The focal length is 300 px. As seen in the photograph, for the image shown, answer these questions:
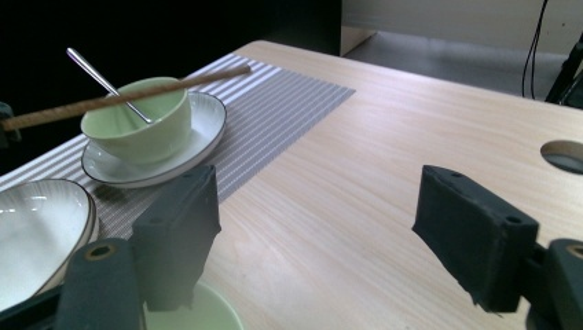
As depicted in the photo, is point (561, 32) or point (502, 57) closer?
point (561, 32)

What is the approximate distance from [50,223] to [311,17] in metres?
1.399

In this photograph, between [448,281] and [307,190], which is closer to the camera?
[448,281]

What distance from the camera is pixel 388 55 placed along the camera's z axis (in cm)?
184.7

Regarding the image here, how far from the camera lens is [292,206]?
0.293m

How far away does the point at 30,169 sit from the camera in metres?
0.414

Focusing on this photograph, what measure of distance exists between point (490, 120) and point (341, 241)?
23.3 cm

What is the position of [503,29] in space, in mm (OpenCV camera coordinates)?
(877, -553, 1218)

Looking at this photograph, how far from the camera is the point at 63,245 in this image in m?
0.286

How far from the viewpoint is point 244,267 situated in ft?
0.834

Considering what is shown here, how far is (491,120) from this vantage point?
1.114 feet

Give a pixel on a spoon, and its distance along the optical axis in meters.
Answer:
[103,83], 0.379 meters

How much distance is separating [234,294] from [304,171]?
5.70 inches

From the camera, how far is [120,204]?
335 millimetres

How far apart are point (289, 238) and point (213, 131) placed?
18.9cm

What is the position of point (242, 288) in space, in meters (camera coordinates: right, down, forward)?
(-0.039, 0.100, 0.241)

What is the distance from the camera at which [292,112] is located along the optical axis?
414mm

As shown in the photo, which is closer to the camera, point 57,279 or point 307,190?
point 57,279
